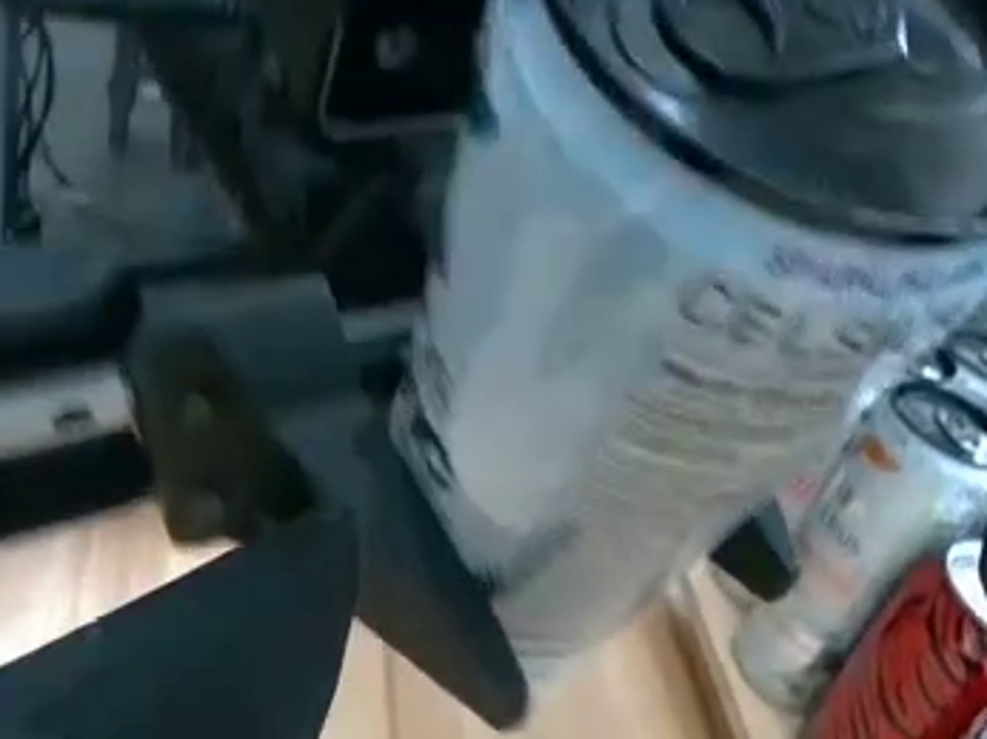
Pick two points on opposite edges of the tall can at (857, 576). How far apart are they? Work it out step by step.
Physical size ~ 15.9 cm
Opposite edges: (783, 701), (964, 400)
Apparent size = sqrt((964 - 783)**2 + (701 - 400)**2) = 351 px
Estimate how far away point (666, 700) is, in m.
0.47
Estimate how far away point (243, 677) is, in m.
0.08
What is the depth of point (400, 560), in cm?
13.6
